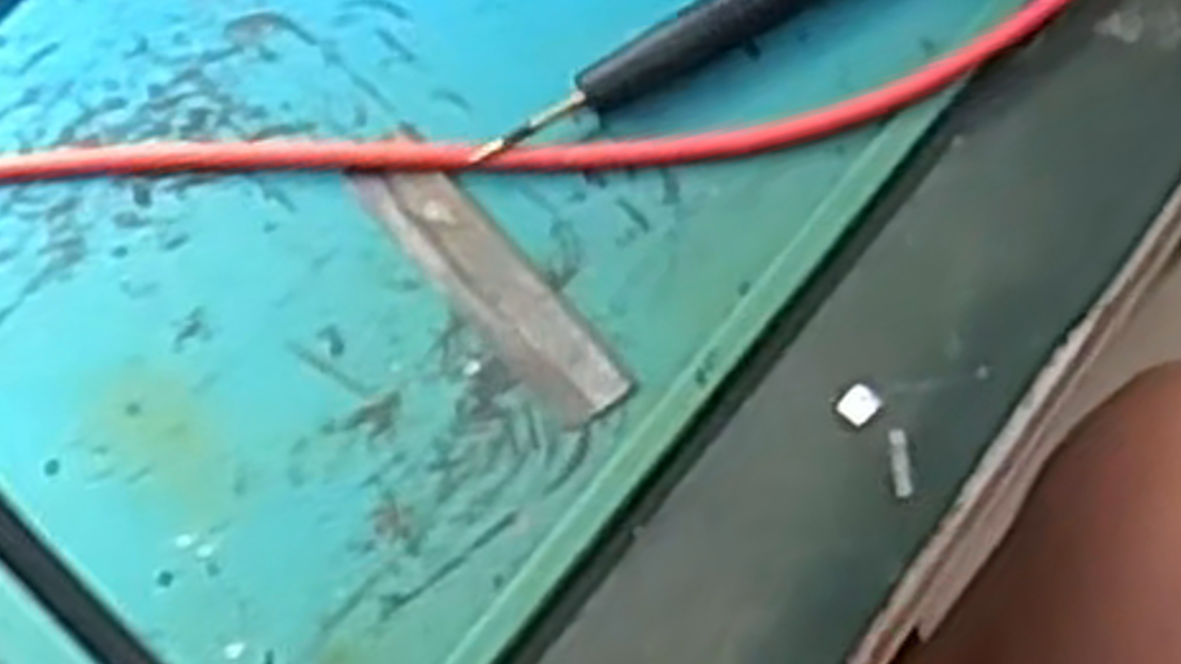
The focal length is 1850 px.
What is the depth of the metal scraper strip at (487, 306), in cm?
28.0
